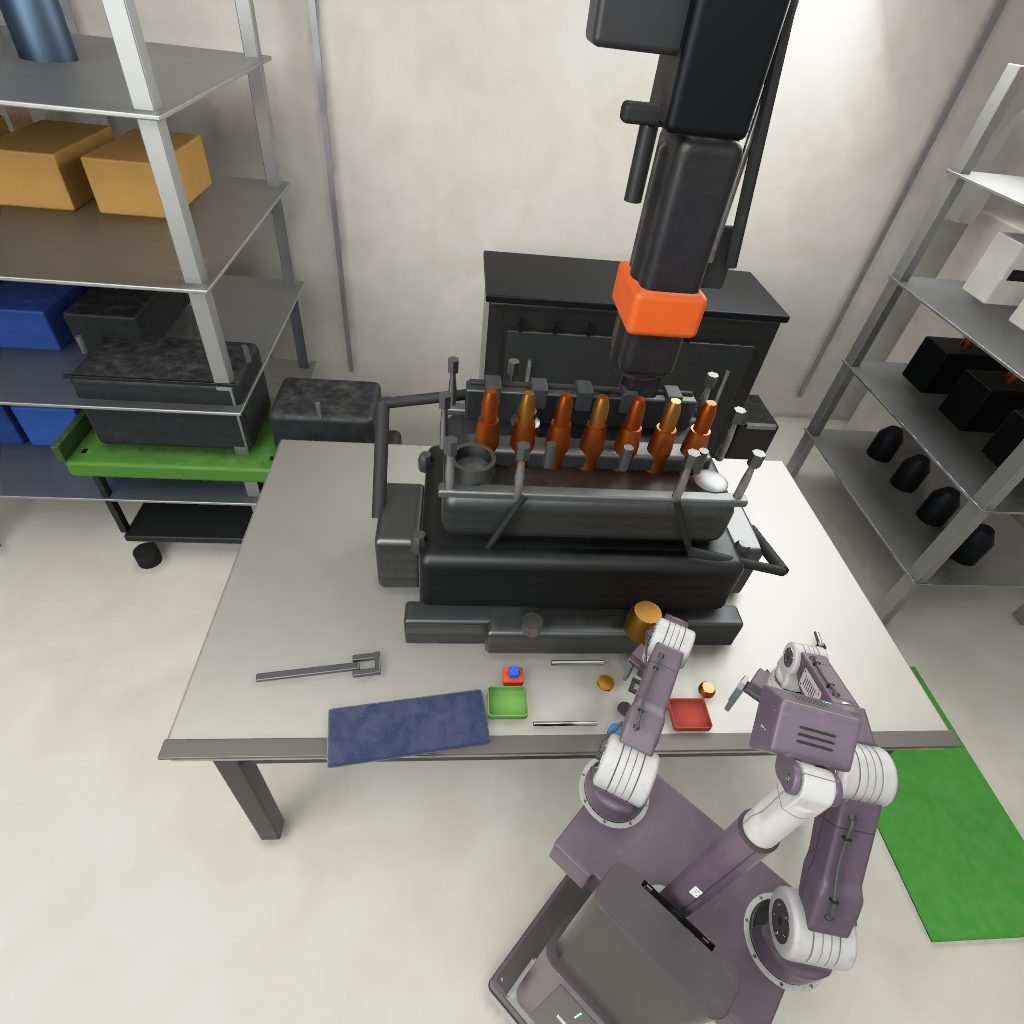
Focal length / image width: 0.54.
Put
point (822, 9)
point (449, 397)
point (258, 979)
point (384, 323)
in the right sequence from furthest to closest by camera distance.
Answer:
point (384, 323) > point (822, 9) > point (258, 979) > point (449, 397)

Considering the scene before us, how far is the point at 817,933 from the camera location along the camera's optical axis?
0.920 m

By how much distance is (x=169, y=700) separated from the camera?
2406 millimetres

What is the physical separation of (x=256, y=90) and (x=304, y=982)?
3.453 m

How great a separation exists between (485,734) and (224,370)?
1.689 m

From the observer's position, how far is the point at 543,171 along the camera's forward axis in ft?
10.557

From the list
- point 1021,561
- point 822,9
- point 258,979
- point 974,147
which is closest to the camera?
point 258,979

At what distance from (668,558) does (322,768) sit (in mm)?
1602

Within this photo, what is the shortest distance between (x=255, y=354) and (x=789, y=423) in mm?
3786

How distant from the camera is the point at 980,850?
7.493 ft

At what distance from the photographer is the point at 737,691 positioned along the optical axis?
4.240ft

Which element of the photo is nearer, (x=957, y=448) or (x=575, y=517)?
(x=575, y=517)

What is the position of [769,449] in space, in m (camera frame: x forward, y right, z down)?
(4.160, 1.859, -0.451)

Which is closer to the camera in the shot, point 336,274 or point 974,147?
point 974,147

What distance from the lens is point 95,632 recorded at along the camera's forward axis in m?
2.596

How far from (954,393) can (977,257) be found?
1.010 meters

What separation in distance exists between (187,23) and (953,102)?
3896 mm

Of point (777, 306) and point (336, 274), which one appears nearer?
point (777, 306)

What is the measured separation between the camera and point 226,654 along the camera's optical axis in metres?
1.653

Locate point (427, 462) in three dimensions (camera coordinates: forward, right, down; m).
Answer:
(1.869, -0.274, -0.161)

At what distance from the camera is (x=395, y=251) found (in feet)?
11.388

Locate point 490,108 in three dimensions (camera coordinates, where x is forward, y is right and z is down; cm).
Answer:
(300.1, -11.2, -210.1)

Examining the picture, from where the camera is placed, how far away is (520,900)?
79.41 inches
